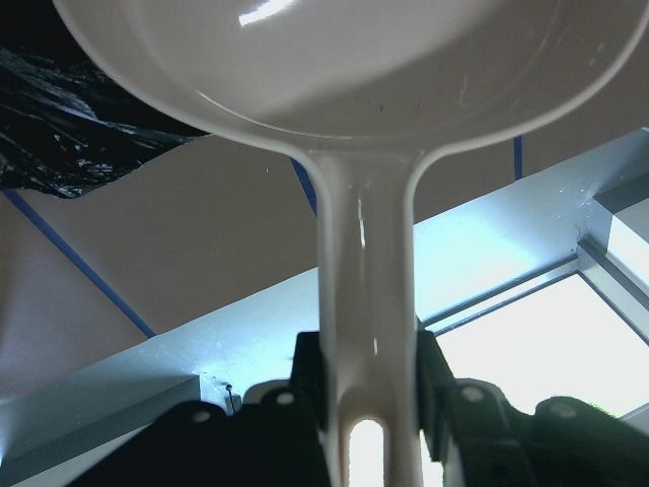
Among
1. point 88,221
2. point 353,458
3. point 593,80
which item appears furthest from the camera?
point 88,221

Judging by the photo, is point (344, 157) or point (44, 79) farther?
point (44, 79)

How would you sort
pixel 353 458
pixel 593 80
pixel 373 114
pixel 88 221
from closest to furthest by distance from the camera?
pixel 353 458, pixel 593 80, pixel 373 114, pixel 88 221

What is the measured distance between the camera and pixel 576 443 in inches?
3.78

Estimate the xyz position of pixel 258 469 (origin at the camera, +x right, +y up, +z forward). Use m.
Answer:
(-0.013, -0.038, 0.080)

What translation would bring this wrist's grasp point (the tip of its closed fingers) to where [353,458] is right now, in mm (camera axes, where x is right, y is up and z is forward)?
(-6, -23, -22)

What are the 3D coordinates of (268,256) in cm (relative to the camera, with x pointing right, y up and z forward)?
(-7.1, -1.5, 51.8)

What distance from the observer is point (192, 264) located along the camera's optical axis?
49.6 centimetres

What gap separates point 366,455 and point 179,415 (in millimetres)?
60

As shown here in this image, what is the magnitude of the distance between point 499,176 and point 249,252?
294mm

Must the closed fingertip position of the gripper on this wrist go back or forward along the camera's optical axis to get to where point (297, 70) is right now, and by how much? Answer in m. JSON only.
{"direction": "forward", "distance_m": 0.055}

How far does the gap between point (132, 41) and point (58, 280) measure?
35.3 cm

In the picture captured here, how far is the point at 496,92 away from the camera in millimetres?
214

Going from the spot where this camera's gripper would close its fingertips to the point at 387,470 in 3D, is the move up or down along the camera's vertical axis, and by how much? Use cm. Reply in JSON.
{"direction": "down", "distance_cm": 2.6}

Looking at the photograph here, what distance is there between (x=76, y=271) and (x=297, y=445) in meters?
0.45

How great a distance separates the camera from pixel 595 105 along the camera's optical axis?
0.52 m

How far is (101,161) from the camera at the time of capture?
0.978 feet

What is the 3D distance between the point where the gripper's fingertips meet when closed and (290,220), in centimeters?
34.8

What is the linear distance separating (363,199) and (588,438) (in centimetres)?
8.7

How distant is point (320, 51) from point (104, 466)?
0.18 m

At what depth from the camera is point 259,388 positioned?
11.6cm

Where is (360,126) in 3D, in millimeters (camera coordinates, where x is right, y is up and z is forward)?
(12, 51, 209)

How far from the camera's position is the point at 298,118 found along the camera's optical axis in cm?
21.3

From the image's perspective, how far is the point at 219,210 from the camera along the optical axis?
46.5cm

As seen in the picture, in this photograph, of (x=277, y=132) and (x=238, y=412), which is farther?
(x=277, y=132)

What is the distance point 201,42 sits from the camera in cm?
20.5
